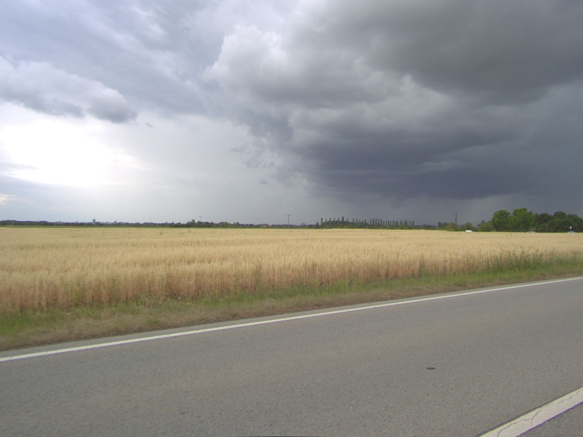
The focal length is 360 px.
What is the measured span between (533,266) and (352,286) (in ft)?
26.8

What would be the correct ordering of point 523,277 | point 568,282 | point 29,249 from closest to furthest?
point 29,249 < point 568,282 < point 523,277

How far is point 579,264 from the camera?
14195mm

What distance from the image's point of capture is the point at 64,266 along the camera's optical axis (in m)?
7.66

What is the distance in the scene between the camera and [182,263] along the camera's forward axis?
8.48 m

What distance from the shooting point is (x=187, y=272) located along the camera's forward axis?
7.49 metres

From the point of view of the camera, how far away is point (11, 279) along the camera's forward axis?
613 cm

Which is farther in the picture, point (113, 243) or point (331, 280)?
point (113, 243)

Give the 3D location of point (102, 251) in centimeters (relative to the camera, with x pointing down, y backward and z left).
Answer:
(88, -982, 524)

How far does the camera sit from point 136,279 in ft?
23.4

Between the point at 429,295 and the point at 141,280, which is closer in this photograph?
the point at 141,280

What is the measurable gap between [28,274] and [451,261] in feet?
38.3

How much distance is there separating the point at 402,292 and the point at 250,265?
3508 millimetres

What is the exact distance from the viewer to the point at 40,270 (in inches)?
276

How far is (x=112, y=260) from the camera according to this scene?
8.40 meters

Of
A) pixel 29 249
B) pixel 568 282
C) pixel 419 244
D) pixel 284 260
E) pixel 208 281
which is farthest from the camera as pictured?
pixel 419 244

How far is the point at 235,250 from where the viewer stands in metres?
10.0

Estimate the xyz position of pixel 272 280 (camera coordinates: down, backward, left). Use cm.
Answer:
(141, -849, 45)

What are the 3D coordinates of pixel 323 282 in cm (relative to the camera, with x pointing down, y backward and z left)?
(153, -899, -79)

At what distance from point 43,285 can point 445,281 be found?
29.7 feet

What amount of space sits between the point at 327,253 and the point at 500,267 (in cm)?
641

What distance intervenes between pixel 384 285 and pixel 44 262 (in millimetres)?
7637

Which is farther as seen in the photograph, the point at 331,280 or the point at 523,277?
the point at 523,277
